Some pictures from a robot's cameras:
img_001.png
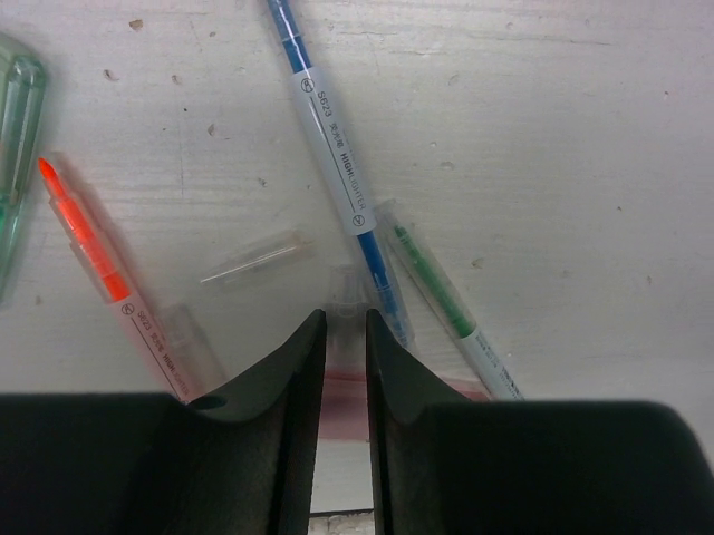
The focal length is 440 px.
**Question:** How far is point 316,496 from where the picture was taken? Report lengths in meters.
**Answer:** 0.182

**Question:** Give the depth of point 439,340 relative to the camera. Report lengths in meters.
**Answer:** 0.157

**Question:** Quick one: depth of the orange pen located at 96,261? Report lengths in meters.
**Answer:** 0.132

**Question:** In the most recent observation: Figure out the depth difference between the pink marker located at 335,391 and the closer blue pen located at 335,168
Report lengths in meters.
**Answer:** 0.025

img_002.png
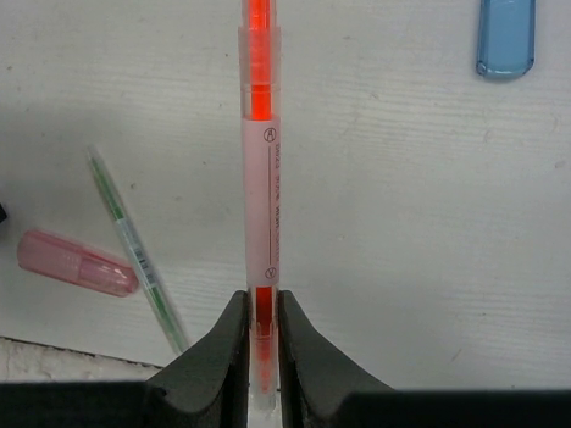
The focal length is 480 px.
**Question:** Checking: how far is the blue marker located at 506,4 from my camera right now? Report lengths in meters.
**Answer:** 0.251

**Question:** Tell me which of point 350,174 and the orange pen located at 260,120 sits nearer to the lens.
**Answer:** orange pen located at 260,120

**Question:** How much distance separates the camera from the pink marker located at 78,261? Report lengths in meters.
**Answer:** 0.303

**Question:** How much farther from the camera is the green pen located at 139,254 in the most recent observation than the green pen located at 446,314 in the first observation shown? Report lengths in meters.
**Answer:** 0.152

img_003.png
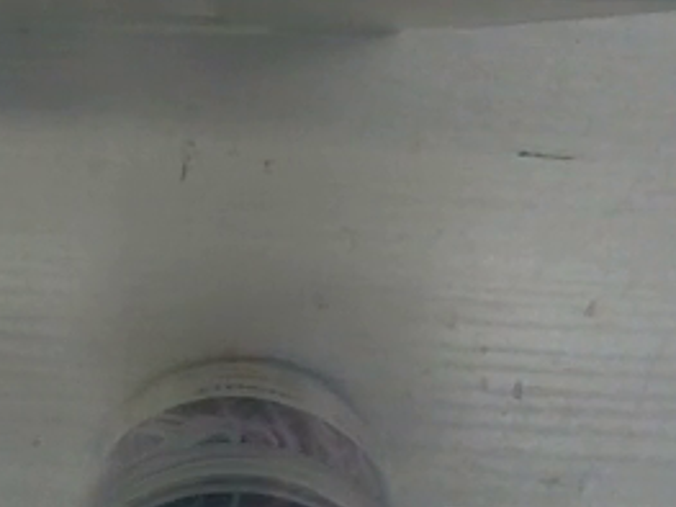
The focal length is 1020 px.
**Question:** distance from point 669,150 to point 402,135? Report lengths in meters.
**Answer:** 0.046

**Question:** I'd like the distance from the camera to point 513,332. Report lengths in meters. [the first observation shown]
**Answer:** 0.159

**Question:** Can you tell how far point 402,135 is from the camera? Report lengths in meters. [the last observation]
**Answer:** 0.186

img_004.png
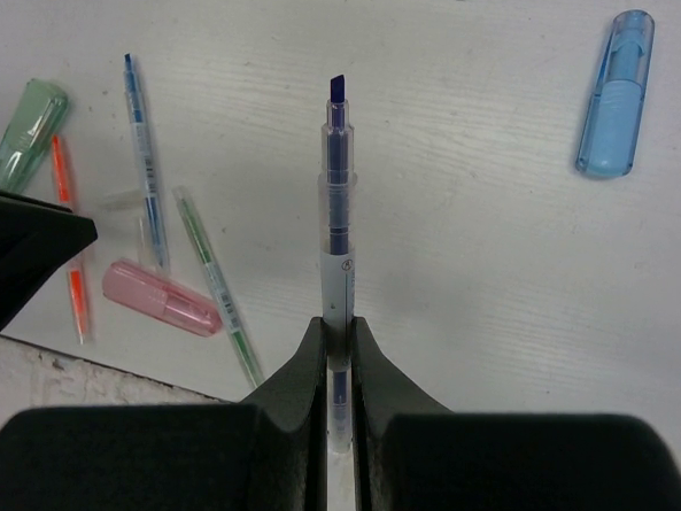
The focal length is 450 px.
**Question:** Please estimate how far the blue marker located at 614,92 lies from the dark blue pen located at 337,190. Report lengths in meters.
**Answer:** 0.199

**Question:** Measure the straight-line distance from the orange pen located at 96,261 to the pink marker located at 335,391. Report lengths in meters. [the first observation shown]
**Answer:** 0.089

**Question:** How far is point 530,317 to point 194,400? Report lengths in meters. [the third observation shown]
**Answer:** 0.064

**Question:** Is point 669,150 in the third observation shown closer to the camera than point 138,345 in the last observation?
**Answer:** yes

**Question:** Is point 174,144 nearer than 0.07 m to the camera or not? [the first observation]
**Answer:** no

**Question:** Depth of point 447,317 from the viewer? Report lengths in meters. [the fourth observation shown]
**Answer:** 0.272

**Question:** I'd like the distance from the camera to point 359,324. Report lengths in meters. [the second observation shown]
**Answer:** 0.279

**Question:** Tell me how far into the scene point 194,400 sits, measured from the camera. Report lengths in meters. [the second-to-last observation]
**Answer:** 0.181

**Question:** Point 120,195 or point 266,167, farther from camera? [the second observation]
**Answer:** point 120,195

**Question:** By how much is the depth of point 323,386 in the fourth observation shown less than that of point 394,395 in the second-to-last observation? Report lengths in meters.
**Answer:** 0.105

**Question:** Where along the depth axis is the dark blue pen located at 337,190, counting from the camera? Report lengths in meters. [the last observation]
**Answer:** 0.114

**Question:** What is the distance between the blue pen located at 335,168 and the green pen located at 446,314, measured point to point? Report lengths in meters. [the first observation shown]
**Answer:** 0.062

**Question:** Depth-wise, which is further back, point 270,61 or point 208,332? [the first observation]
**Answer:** point 208,332

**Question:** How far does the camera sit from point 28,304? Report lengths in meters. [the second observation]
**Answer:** 0.321

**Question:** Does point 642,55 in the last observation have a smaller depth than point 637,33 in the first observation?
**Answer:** no

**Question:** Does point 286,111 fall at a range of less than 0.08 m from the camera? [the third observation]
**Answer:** no

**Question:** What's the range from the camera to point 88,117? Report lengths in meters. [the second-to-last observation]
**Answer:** 0.180

